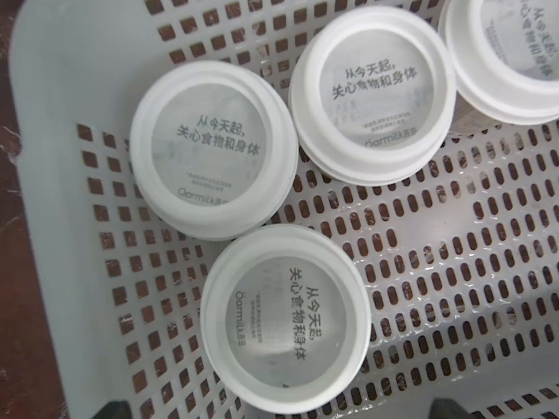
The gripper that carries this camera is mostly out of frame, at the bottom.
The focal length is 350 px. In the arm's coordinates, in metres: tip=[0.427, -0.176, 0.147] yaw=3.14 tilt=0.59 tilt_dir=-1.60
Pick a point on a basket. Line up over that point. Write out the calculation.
Basket: at (49, 64)
Spot straight below the gripper: (276, 361)
Error right in the image ≈ -0.084 m
Error up in the image ≈ 0.106 m
Image right, in the arm's axes = (cos(yaw), sin(yaw)) = (cos(3.14), sin(3.14)) = (-1.000, 0.002)
Image up, in the arm's axes = (-sin(yaw), cos(yaw)) = (-0.002, -1.000)
Move = error right * image right + error up * image up = -0.084 * (-1.000, 0.002) + 0.106 * (-0.002, -1.000) = (0.084, -0.106) m
Goal = tip + move = (0.427, -0.176) + (0.084, -0.106) = (0.511, -0.282) m
Length of the move = sqrt(0.084^2 + (-0.106)^2) = 0.135 m
Lined up before moving (within 0.02 m)? 0.135 >= 0.02, so no
